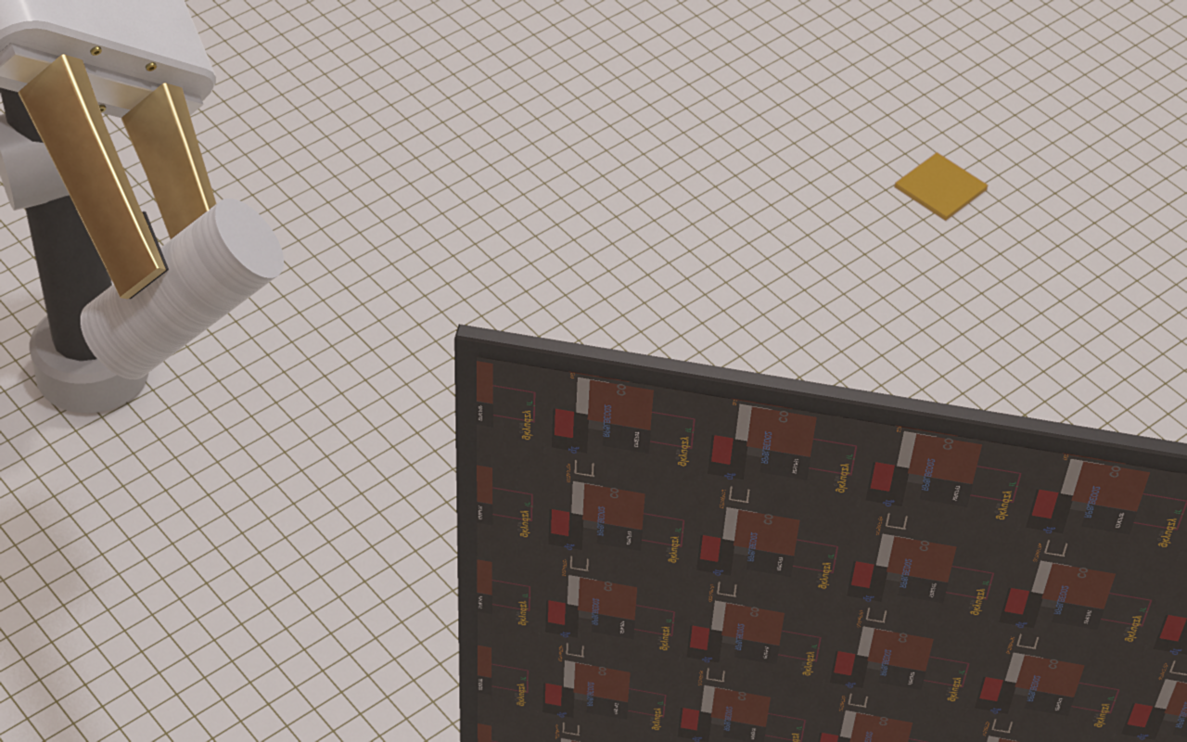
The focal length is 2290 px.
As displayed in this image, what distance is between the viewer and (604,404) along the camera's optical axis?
899mm

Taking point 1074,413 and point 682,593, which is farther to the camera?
point 1074,413

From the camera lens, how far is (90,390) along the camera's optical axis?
1385mm

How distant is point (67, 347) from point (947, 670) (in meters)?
0.630

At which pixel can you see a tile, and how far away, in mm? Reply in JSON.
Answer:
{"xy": [940, 185], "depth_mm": 1562}

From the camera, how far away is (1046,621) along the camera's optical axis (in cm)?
94.6

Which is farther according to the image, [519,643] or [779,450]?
[519,643]

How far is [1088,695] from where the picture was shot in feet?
3.207

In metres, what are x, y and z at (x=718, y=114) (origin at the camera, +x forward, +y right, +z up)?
(1.610, 0.088, 0.180)

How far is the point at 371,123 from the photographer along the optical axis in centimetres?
159.0

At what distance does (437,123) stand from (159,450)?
1.109 feet

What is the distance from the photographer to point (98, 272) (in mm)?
1344

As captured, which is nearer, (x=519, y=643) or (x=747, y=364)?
(x=519, y=643)

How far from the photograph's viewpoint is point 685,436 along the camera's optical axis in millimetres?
904

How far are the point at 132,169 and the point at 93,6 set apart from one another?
585 millimetres

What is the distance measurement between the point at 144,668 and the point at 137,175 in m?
0.403

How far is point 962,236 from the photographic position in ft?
5.041

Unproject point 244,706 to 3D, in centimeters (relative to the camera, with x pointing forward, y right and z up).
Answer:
(126.7, -19.3, -18.5)
